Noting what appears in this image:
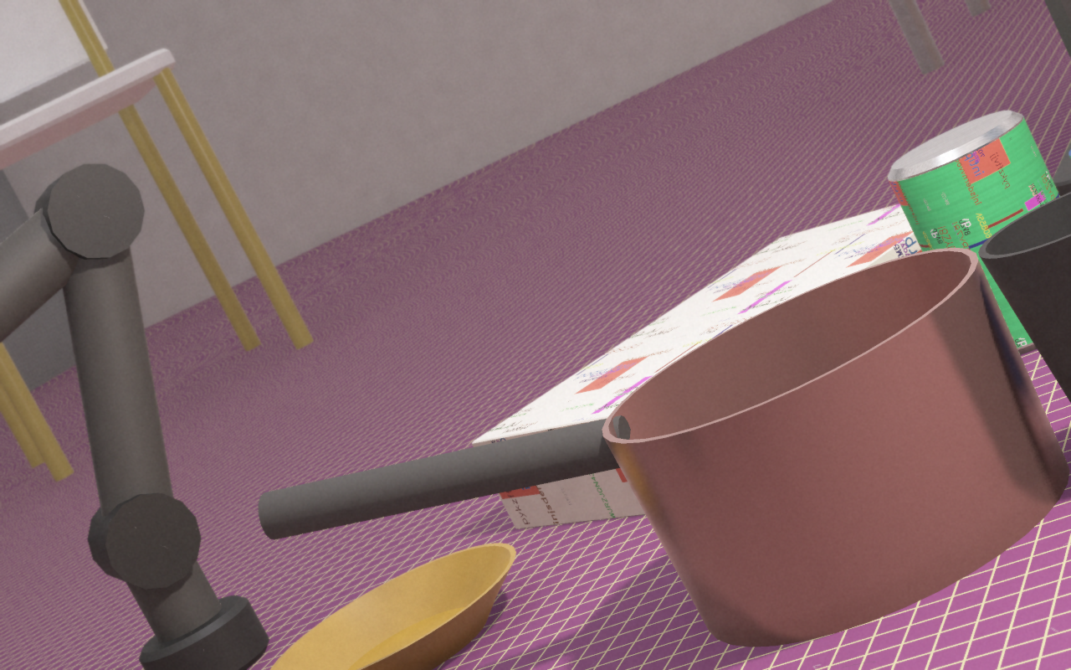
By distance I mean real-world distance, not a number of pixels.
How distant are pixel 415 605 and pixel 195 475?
3.355ft

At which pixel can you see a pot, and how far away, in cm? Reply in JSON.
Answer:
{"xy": [795, 468], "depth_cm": 72.1}

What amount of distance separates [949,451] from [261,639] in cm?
54.1

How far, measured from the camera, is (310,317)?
3112 millimetres

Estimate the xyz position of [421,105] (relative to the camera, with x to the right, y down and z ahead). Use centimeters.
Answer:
(-28.2, -56.5, 474.8)

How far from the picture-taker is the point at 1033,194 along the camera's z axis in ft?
3.133

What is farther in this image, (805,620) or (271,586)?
(271,586)

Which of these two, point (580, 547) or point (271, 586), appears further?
point (271, 586)

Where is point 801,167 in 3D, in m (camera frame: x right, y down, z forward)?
(0.277, -0.174, 2.001)

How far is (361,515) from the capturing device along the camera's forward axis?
85.3 centimetres

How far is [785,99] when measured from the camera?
274.9 centimetres

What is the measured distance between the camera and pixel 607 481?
1038mm

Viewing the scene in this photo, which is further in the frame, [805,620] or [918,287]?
[918,287]

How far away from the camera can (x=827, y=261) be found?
3.671 ft

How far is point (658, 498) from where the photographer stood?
2.513 ft

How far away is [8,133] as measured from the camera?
2.593m

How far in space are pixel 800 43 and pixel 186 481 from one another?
1.936m

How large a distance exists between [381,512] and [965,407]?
267 mm
